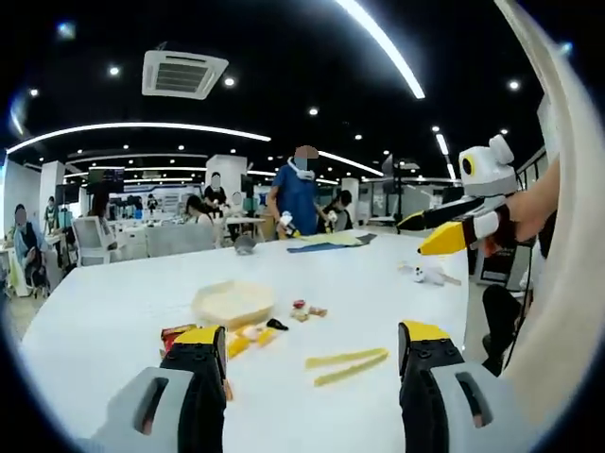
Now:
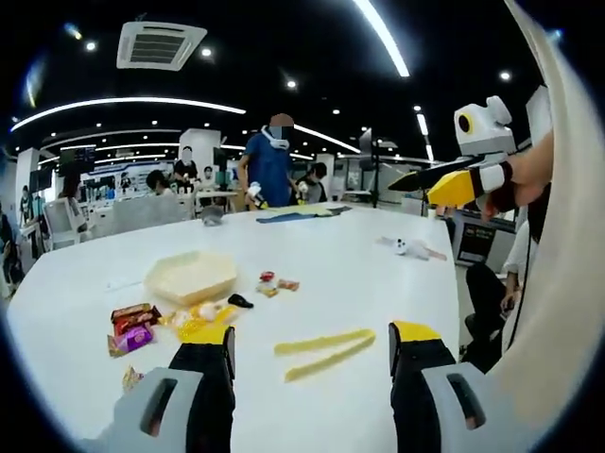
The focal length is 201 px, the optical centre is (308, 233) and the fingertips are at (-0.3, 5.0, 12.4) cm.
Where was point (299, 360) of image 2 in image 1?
[325, 372]
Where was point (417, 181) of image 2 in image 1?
[423, 221]
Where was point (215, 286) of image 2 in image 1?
[256, 312]
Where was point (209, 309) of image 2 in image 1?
[252, 330]
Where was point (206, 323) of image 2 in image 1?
[249, 342]
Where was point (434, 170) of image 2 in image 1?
[437, 211]
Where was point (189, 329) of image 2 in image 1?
[234, 347]
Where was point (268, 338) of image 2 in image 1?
[301, 355]
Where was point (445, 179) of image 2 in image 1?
[439, 230]
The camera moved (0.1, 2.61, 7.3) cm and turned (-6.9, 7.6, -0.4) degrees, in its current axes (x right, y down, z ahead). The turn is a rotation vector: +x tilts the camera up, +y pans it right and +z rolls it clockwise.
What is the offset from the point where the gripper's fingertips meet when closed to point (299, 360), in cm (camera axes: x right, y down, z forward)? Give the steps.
Same point in image 1: (325, 372)
Lens distortion: too large to triangulate
Depth by eye ≈ 21.3 cm
Right of the camera ≈ -1.0 cm
Down from the camera ≈ 15.9 cm
Offset = (right, down, depth) - fingertips = (-1.0, 15.9, 21.3) - (-0.3, 5.0, 12.4) = (-0.7, 10.9, 8.9) cm
If I closed now, would that point be between the fingertips? no
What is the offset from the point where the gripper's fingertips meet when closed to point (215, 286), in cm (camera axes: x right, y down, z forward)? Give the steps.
Same point in image 1: (256, 312)
Lens distortion: too large to triangulate
Depth by eye ≈ 31.7 cm
Right of the camera ≈ -16.3 cm
Down from the camera ≈ 9.4 cm
Offset = (right, down, depth) - fingertips = (-16.3, 9.4, 31.7) - (-0.3, 5.0, 12.4) = (-16.0, 4.4, 19.3) cm
If I closed now, would that point be between the fingertips? no
